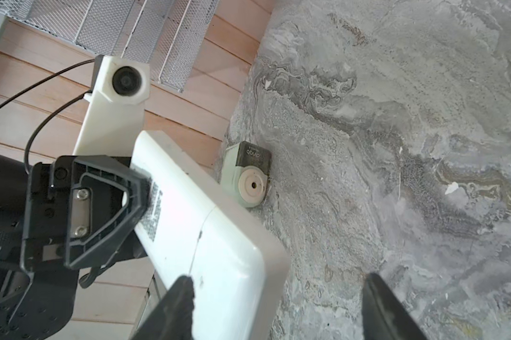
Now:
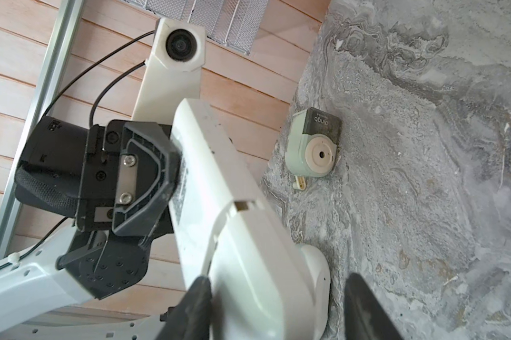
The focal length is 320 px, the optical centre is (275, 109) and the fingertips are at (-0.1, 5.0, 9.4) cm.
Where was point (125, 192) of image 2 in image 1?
[80, 225]
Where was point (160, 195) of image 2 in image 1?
[129, 220]
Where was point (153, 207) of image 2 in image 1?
[119, 233]
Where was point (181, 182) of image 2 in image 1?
[153, 204]
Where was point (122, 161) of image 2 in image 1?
[75, 195]
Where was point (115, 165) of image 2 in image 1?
[65, 201]
